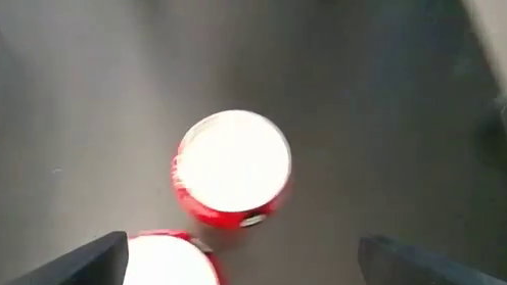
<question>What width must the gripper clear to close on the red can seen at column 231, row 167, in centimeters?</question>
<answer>6.0cm</answer>
